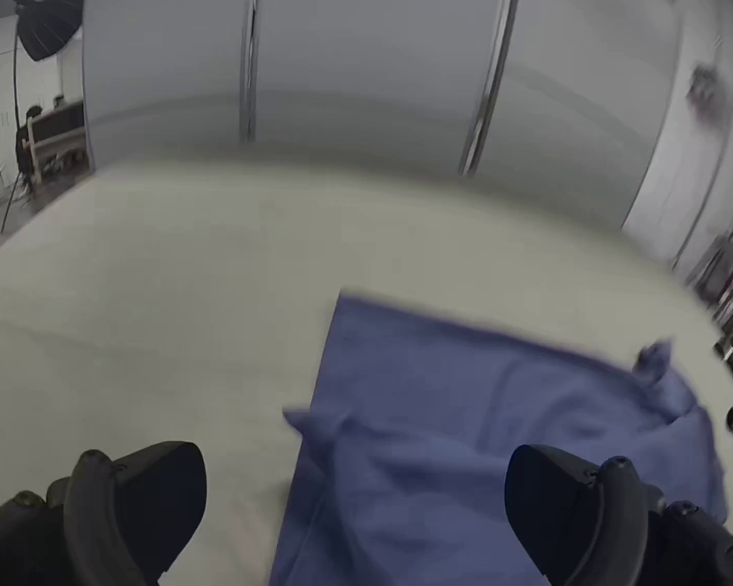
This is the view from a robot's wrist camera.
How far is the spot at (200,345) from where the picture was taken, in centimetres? 23.6 cm
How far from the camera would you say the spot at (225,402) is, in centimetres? 20.1 cm
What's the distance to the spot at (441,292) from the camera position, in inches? 13.9 in
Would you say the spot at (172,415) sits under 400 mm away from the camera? Yes
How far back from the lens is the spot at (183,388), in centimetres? 20.0 cm
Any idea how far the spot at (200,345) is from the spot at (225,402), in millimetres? 65 mm
